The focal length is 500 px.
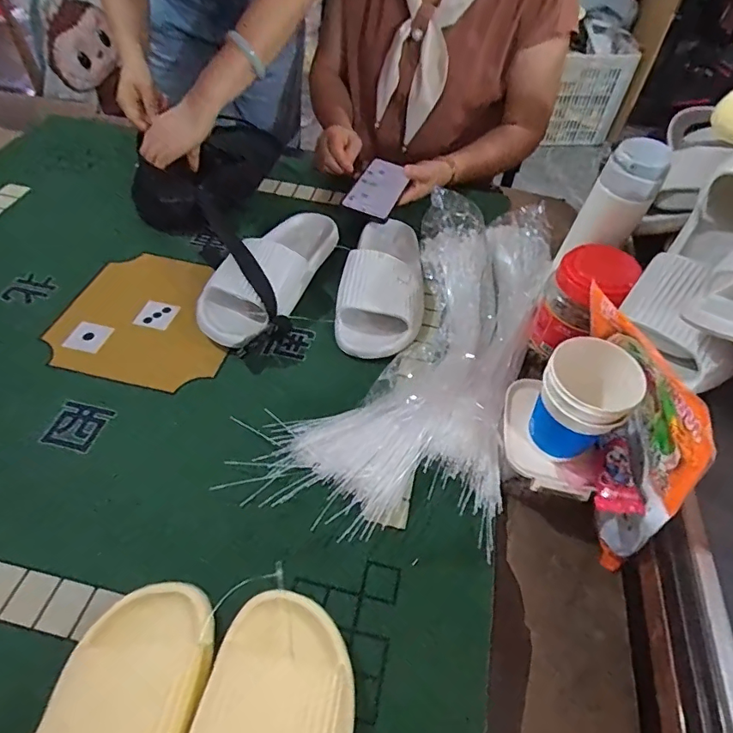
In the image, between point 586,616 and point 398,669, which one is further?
point 586,616

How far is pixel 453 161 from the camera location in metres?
0.864

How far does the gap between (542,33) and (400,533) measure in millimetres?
819

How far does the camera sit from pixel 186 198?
2.503ft

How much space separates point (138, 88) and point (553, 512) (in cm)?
86.2

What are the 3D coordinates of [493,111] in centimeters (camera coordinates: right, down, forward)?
(24.3, -48.7, 96.0)

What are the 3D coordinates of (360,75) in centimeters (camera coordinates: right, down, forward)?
(-1.3, -57.5, 99.3)

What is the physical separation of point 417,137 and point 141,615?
0.908m

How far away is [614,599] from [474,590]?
131 mm

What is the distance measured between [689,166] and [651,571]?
1.627ft

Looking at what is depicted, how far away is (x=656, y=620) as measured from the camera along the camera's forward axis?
397 mm

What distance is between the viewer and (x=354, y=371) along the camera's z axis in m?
0.772

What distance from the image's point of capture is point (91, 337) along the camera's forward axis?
1.996 feet

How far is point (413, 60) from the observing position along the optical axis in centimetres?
89.3

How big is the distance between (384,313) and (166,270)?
32.0cm

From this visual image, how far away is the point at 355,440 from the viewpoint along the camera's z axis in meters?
0.489

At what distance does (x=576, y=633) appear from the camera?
1.398 ft

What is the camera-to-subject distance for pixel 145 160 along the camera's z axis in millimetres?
753

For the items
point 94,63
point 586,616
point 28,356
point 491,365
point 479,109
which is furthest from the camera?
point 94,63

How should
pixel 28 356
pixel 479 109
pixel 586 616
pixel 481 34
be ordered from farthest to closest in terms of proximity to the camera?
pixel 479 109 > pixel 481 34 > pixel 28 356 > pixel 586 616

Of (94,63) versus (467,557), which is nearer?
(467,557)

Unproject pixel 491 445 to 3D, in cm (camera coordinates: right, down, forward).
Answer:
(12.1, 7.6, 48.9)

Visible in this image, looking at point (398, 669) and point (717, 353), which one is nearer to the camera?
point (398, 669)
